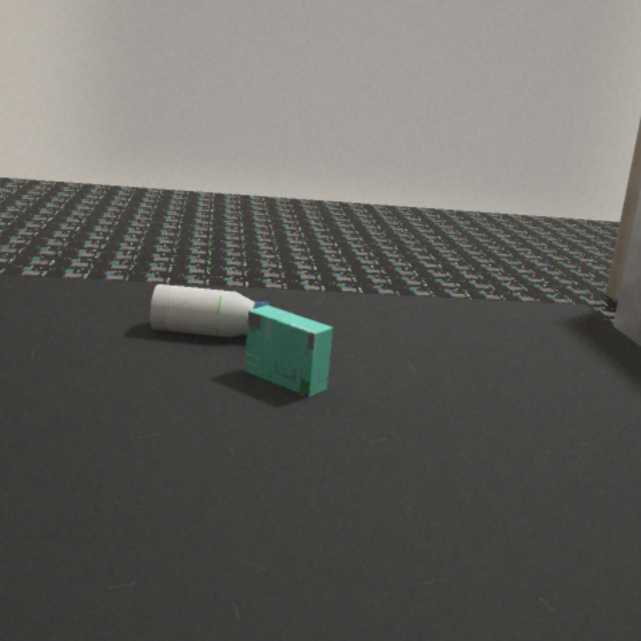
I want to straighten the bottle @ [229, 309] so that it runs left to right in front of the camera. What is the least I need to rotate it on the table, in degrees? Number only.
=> 3
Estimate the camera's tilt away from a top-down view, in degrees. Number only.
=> 71
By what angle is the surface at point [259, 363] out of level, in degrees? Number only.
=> 90
